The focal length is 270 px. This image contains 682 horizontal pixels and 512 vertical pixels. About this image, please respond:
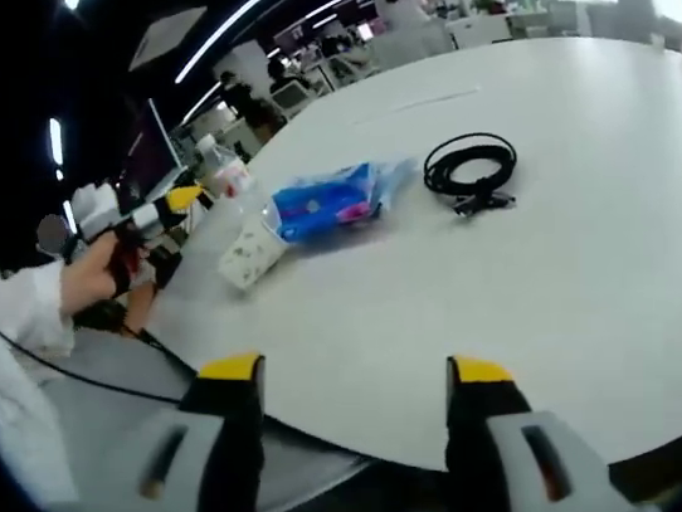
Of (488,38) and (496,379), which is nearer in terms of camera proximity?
(496,379)

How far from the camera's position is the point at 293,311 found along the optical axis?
262mm

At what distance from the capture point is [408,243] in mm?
243

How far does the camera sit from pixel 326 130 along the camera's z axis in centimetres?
63.6

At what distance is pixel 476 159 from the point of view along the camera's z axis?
10.61 inches

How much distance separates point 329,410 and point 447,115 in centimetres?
45.5

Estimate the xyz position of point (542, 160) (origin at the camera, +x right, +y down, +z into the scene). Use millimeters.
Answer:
(220, -102, 211)

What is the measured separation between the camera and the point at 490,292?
0.169m

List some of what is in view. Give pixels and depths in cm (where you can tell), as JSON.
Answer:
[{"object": "black cable", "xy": [469, 169]}, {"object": "bottle", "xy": [225, 169], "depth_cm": 38.6}, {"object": "table", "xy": [569, 264], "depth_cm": 14.1}, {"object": "blue packet", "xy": [331, 200], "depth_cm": 30.8}, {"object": "white pack", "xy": [249, 252], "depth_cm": 29.3}]

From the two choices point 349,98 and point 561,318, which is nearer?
point 561,318

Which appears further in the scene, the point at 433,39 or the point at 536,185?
the point at 433,39

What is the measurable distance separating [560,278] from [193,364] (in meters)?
0.400

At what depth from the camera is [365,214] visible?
0.869 ft

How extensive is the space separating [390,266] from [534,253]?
127 mm

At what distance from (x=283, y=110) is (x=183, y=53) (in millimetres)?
3054

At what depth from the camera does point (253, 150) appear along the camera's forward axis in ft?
13.676

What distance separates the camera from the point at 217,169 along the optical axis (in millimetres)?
384

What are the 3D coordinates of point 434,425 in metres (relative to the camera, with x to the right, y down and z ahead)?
(0.056, 0.106, 0.131)
